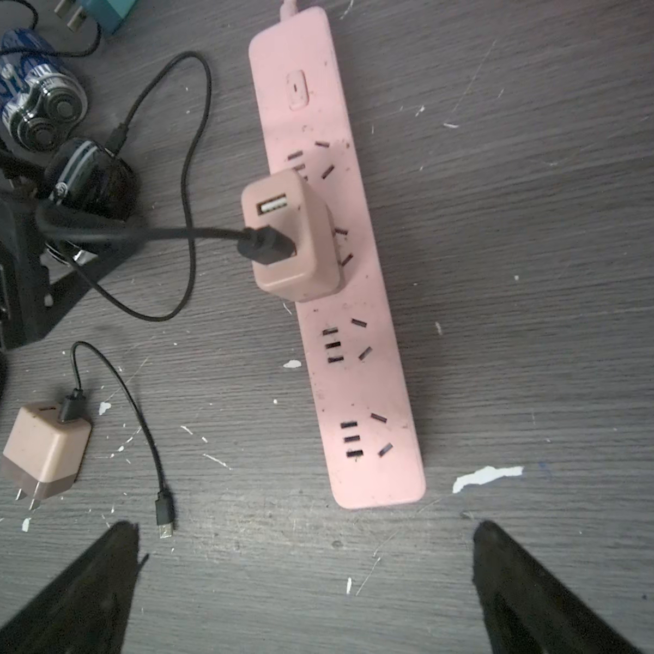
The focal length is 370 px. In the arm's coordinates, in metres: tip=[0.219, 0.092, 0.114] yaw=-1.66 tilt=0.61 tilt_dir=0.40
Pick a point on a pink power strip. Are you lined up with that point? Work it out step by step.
Pink power strip: pixel (369, 439)
Spot straight below the gripper: (372, 458)
Error right in the picture ≈ -0.001 m
Error up in the picture ≈ 0.008 m
Picture right, in the arm's axes = (cos(yaw), sin(yaw)) = (cos(-1.66), sin(-1.66)) = (-0.089, -0.996)
Picture up, in the arm's axes = (-sin(yaw), cos(yaw)) = (0.996, -0.089)
Move = error right · picture right + error up · picture up = -0.001 · (-0.089, -0.996) + 0.008 · (0.996, -0.089) = (0.008, 0.000) m
Target = tip + move = (0.219, 0.092) + (0.008, 0.000) = (0.227, 0.092) m
Length of the move = √(0.008² + 0.000²) = 0.008 m
Lined up (within 0.02 m)? 0.008 < 0.02, so yes
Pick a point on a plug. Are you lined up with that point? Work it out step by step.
Plug: pixel (46, 443)
Spot straight below the gripper: (372, 458)
Error right in the picture ≈ -0.203 m
Error up in the picture ≈ -0.009 m (as if seen from straight overhead; perspective puts the point's pixel above the landing spot)
Picture right, in the arm's axes = (cos(yaw), sin(yaw)) = (cos(-1.66), sin(-1.66)) = (-0.089, -0.996)
Picture up, in the arm's axes = (-sin(yaw), cos(yaw)) = (0.996, -0.089)
Move = error right · picture right + error up · picture up = -0.203 · (-0.089, -0.996) + (-0.009) · (0.996, -0.089) = (0.009, 0.203) m
Target = tip + move = (0.219, 0.092) + (0.009, 0.203) = (0.228, 0.295) m
Length of the move = √(0.009² + 0.203²) = 0.203 m
Lined up (within 0.02 m)? 0.203 ≥ 0.02, so no
